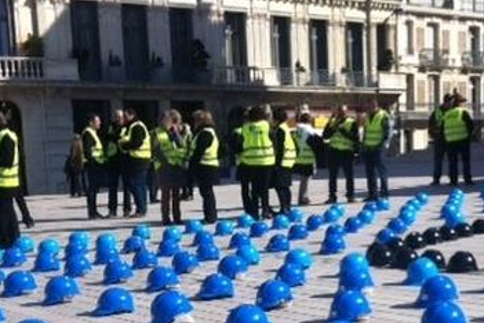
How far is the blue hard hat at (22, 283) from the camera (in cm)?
875.8
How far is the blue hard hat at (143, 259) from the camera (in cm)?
1000.0
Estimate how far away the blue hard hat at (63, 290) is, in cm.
821.1
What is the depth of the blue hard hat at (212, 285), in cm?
793.4
